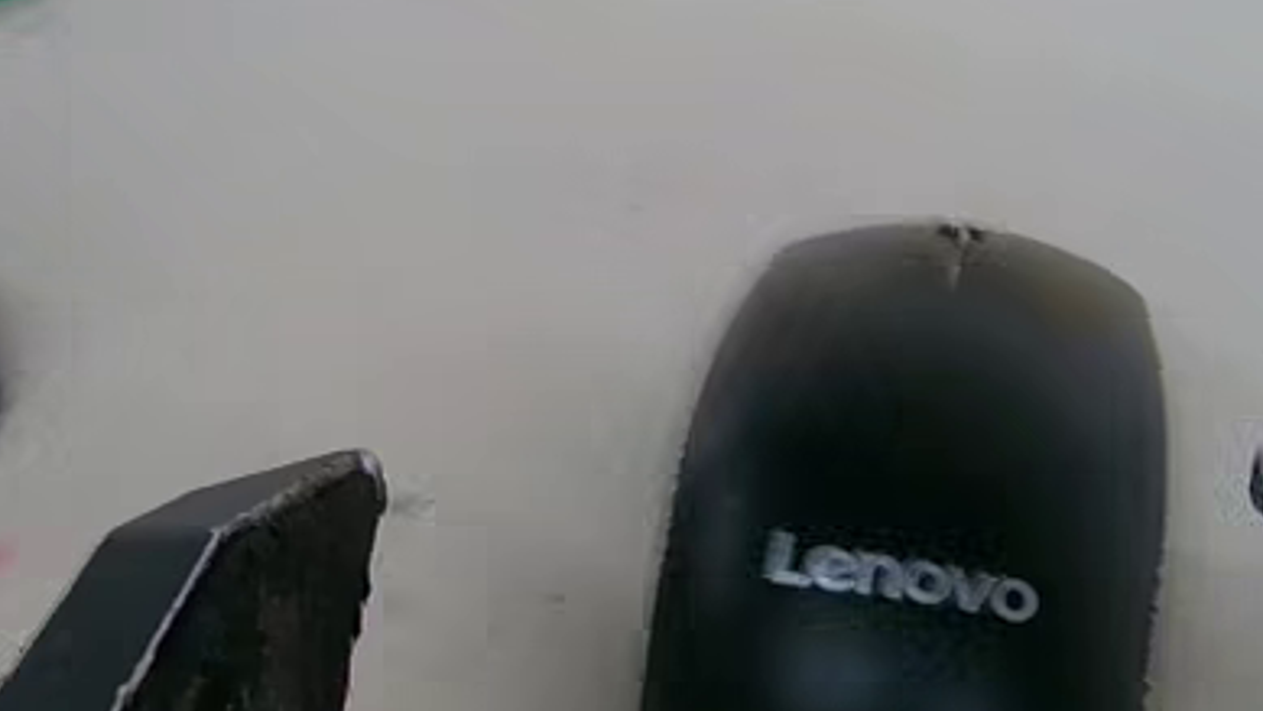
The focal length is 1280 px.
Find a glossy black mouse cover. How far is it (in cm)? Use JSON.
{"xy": [894, 673], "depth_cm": 13.0}
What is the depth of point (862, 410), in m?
0.149
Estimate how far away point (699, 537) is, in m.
0.147
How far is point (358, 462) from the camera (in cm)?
10.7
